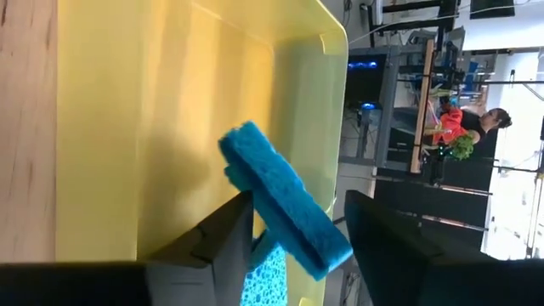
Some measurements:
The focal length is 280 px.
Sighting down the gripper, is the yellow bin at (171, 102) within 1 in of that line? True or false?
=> false
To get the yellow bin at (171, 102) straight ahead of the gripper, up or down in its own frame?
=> up
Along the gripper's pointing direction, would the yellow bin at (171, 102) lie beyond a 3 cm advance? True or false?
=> true
